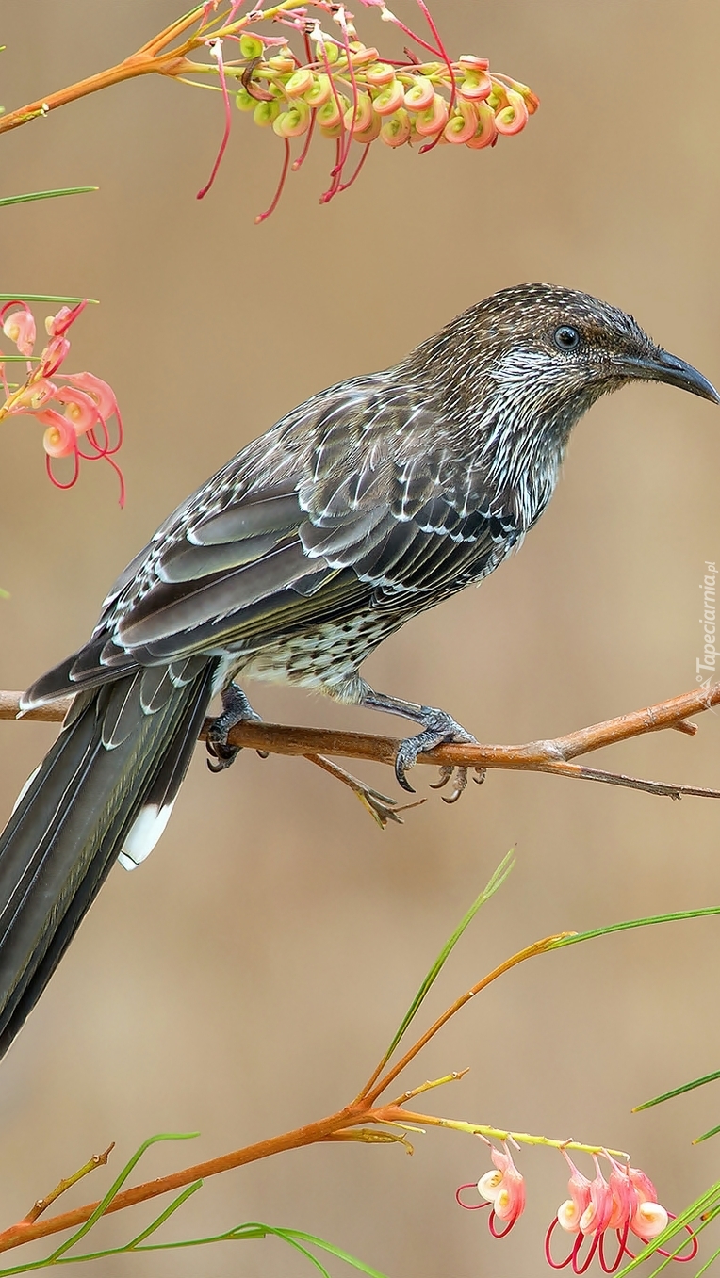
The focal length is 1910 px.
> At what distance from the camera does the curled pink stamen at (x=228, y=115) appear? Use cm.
49.2
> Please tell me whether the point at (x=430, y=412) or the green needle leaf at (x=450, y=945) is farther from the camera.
point at (x=430, y=412)
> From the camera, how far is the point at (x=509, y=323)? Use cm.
71.8
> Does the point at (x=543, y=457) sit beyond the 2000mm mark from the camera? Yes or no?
No
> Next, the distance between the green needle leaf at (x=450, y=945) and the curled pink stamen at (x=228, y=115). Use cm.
22.3
